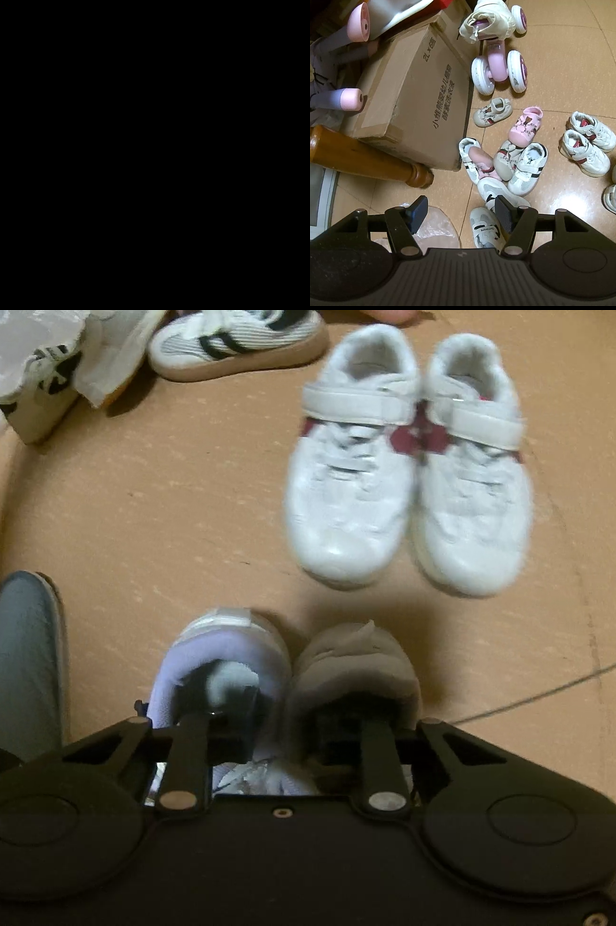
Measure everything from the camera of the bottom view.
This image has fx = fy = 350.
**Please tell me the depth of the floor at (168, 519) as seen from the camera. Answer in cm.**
24.4 centimeters.

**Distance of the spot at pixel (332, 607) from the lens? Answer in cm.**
22.1 centimeters.

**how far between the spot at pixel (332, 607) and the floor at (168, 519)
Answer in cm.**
14.0 centimeters.

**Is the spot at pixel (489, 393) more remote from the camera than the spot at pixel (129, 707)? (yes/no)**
No.

